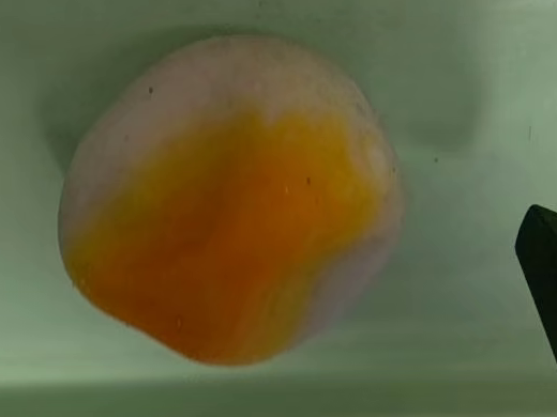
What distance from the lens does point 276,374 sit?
0.617 ft

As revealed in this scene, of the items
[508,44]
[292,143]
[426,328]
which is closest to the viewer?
[292,143]

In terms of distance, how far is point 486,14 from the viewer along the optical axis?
0.132 metres

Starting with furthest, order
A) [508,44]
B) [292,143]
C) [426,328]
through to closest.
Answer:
[426,328] > [508,44] > [292,143]

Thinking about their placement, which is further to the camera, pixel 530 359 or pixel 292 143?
pixel 530 359

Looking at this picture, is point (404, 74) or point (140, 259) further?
point (404, 74)

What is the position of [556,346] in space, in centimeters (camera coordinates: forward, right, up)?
(11.1, 4.2, -2.1)

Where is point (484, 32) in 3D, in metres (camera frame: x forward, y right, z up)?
(0.134, 0.037, 0.032)

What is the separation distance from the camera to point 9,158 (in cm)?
14.7

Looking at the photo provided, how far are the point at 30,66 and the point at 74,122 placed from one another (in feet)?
0.047

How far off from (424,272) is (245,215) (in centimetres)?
7.3

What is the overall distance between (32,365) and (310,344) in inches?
3.06

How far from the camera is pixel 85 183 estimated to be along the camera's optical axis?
0.382ft

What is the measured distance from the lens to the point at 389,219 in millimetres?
119

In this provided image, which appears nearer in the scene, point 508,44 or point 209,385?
point 508,44

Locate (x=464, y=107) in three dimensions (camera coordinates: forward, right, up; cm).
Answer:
(14.3, 3.5, 1.9)

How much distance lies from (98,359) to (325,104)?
0.109 metres

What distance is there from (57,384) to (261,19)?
0.121 meters

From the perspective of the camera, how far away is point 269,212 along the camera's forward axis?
0.108 meters

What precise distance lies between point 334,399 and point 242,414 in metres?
0.025

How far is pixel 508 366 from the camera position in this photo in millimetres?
187

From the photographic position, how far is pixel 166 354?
184mm

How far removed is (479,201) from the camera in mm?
156
